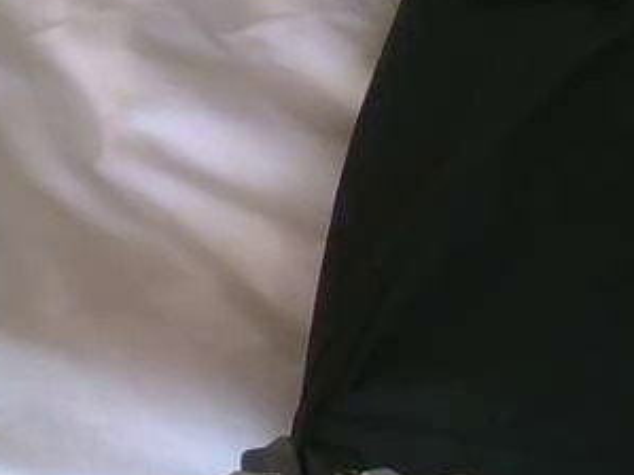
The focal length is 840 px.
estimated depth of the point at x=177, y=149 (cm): 33.6
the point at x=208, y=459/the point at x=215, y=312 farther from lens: point at x=215, y=312
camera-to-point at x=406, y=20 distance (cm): 42.3
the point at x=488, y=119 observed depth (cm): 36.9
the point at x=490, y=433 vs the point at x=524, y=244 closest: point at x=490, y=433
